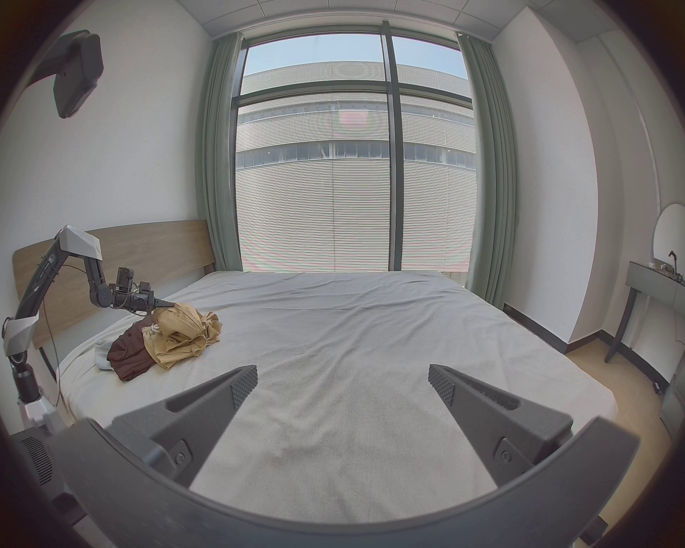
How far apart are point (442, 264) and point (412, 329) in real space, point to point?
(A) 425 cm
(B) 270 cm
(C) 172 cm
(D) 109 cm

(D) 109 cm

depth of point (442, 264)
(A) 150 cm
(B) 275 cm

(A) 150 cm

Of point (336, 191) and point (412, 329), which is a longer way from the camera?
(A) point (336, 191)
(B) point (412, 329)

(A) point (336, 191)

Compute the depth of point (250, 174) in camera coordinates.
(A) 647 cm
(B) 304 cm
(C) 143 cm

(C) 143 cm

